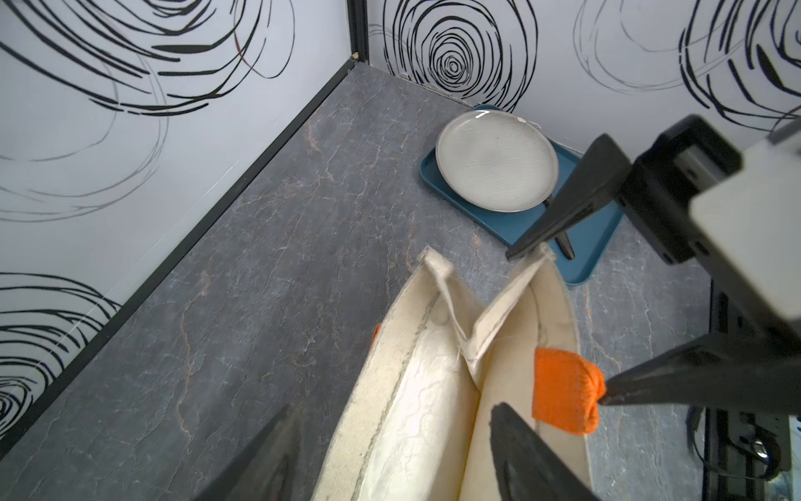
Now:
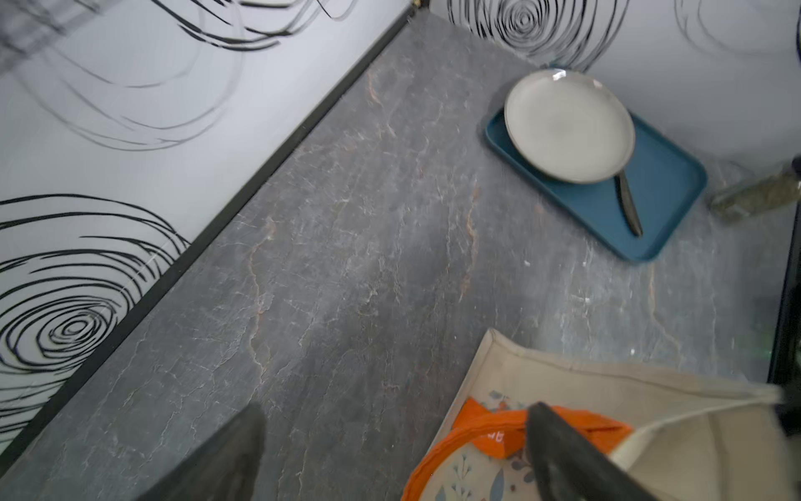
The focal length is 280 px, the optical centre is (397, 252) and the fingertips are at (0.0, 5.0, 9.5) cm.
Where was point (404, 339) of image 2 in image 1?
[342, 387]
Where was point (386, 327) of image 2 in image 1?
[324, 376]
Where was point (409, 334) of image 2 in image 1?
[348, 381]
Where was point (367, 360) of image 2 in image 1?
[304, 414]
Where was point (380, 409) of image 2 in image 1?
[317, 468]
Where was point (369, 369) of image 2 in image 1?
[306, 424]
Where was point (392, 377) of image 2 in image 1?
[330, 431]
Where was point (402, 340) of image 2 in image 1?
[341, 388]
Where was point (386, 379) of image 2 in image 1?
[323, 434]
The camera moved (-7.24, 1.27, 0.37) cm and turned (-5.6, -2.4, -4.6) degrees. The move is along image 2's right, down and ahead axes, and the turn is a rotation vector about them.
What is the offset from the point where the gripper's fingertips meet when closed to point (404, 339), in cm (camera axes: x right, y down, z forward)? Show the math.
Match in image 1: (342, 387)
Lens distortion: small
Without the rotation = (342, 387) rotated by (5.6, 2.4, 4.6) degrees = (347, 350)
Disparity in x = 347 - 404 = -57 px
Pixels from centre = 347 - 397 = -50 px
Depth = (focal length * move right - pixels from centre * move ahead) / disparity = (280 * (-7.24) - (-50) * 0.37) / (-57) = (-2027.2 - (-18.5)) / (-57) = -2008.7 / (-57) = 35.2 cm
Right of the camera: about 0.8 cm
Down from the camera: about 10.2 cm
From the fingertips = (right, down, depth) - fingertips = (0.8, 10.2, 35.2) - (0.0, 5.0, 9.5) = (0.8, 5.2, 25.7) cm
Would the fingertips close on that exact spot? no
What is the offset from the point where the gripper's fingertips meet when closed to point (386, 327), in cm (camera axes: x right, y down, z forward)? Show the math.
Match in image 1: (324, 376)
Lens distortion: small
Without the rotation = (324, 376) rotated by (5.6, 2.4, 4.6) degrees = (331, 338)
Disparity in x = 331 - 386 = -55 px
Pixels from centre = 331 - 397 = -66 px
Depth = (focal length * move right - pixels from centre * move ahead) / disparity = (280 * (-7.24) - (-66) * 0.37) / (-55) = (-2027.2 - (-24.42)) / (-55) = -2002.78 / (-55) = 36.4 cm
Right of the camera: about -1.5 cm
Down from the camera: about 9.1 cm
From the fingertips = (right, down, depth) - fingertips = (-1.5, 9.1, 36.4) - (0.0, 5.0, 9.5) = (-1.5, 4.1, 26.9) cm
Would the fingertips close on that exact spot? no
